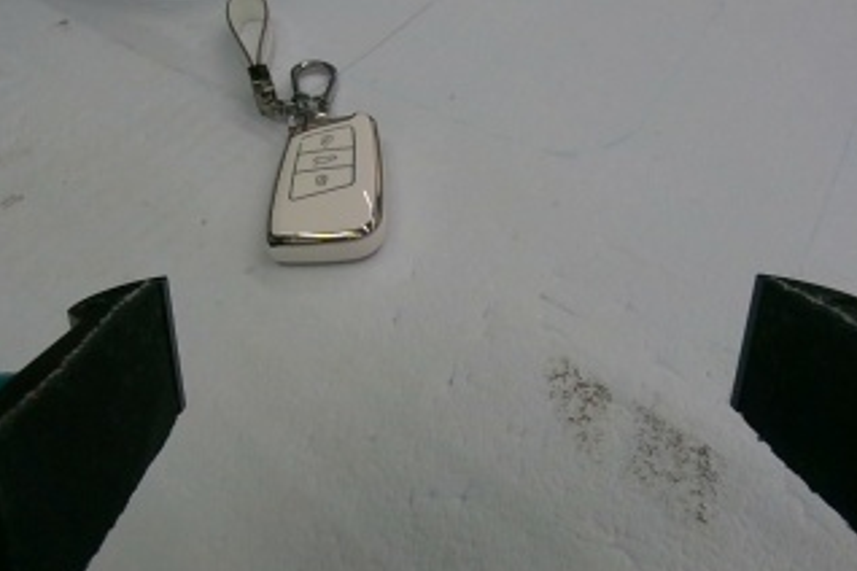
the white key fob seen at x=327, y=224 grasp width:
0.036 m
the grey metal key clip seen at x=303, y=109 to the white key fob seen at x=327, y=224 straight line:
0.077 m
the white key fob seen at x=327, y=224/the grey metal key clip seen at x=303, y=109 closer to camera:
the white key fob
